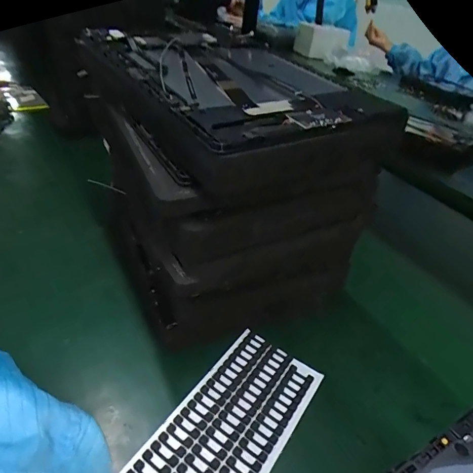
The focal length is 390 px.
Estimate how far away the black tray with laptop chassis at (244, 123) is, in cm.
30.4
